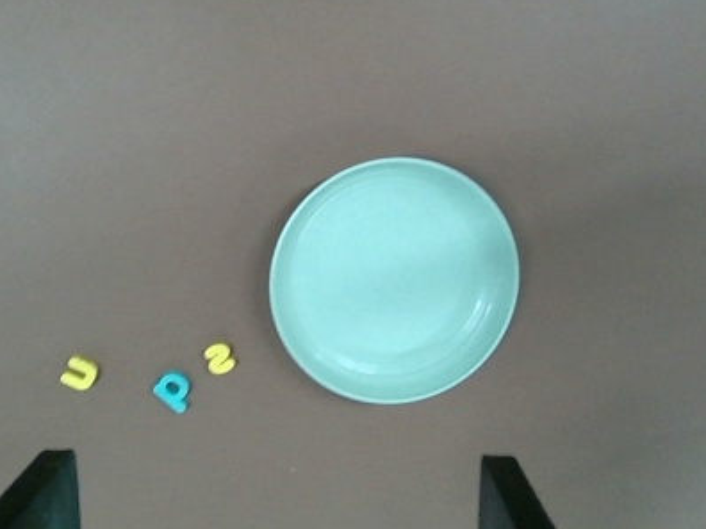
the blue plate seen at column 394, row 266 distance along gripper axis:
397 millimetres
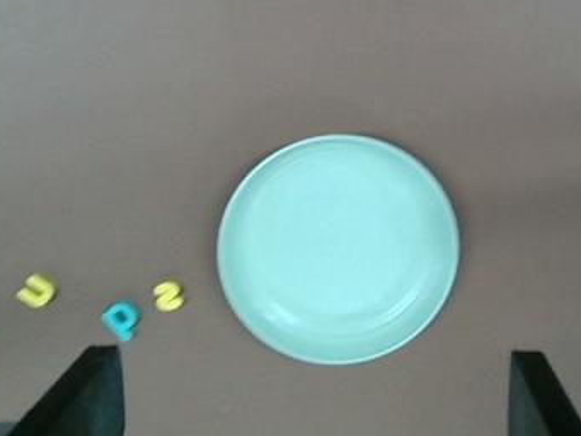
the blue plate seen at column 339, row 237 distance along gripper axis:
399 millimetres
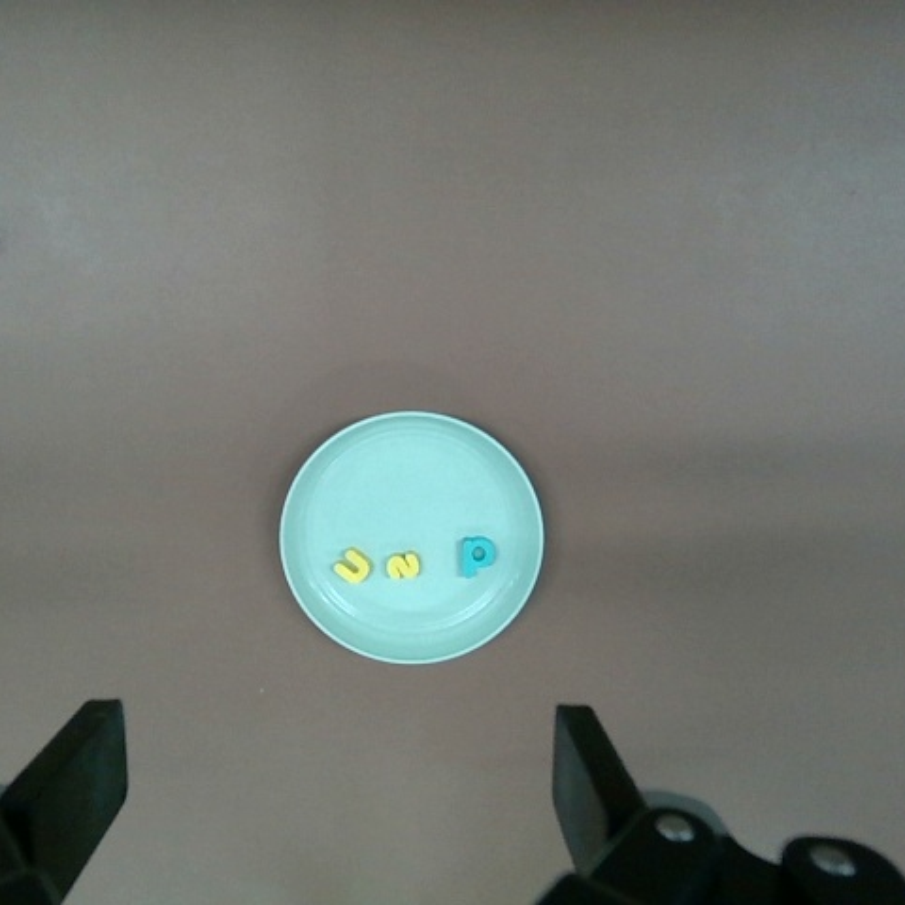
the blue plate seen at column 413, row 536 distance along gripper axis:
404 millimetres
